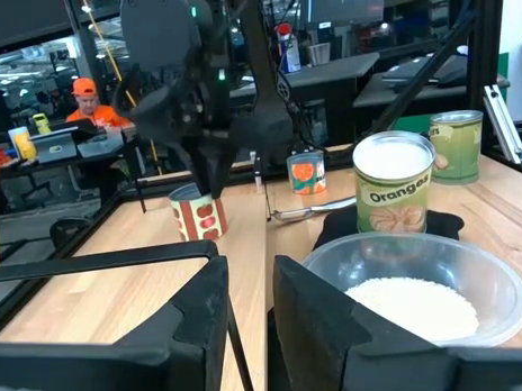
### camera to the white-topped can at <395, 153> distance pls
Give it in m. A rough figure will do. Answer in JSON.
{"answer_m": 0.33}

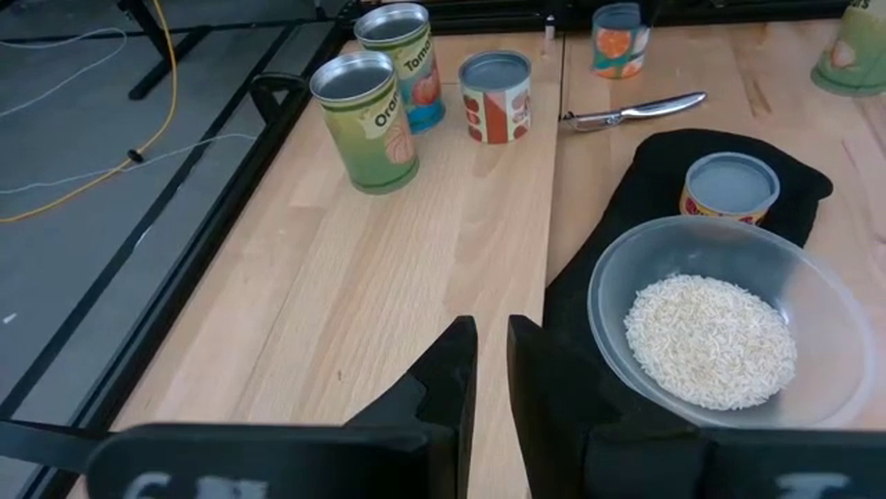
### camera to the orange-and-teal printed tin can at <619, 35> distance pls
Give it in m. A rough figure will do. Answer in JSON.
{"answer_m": 0.50}

